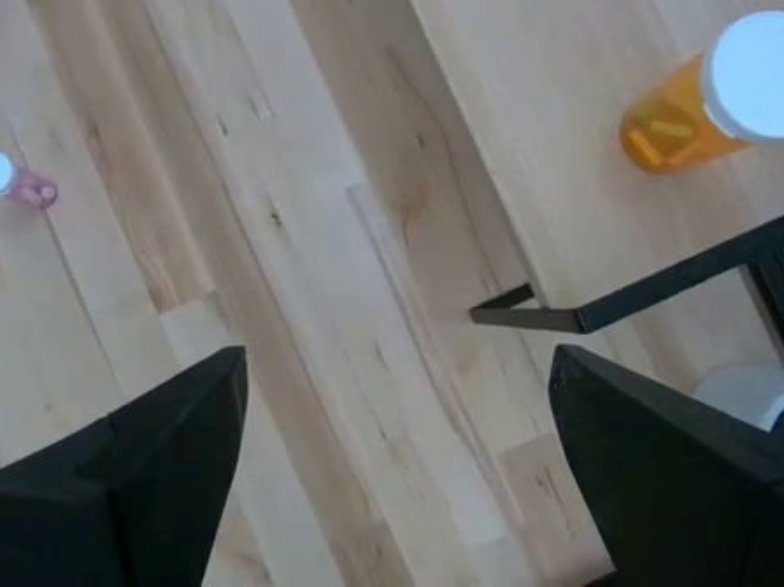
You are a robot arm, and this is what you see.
**Question:** to reach the white cap at column 769, row 70 the gripper should move how much each direction in its frame
Round it.
**Answer:** The move is 14 cm right, 5 cm up and 11 cm forward.

